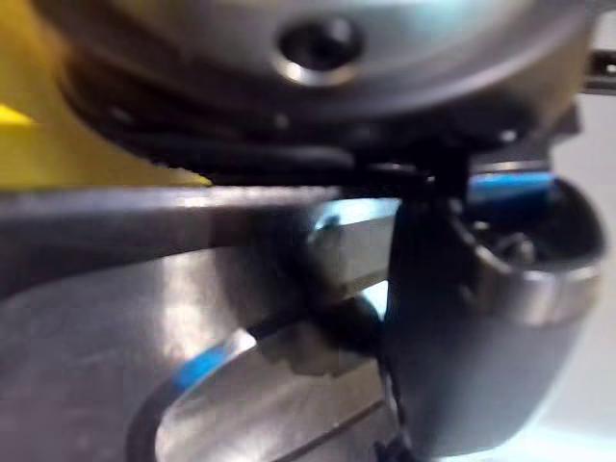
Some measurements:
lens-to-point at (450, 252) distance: 0.050 m.
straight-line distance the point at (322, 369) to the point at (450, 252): 0.048 m.
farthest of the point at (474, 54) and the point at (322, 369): The point at (322, 369).
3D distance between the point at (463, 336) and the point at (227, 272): 0.048 m.
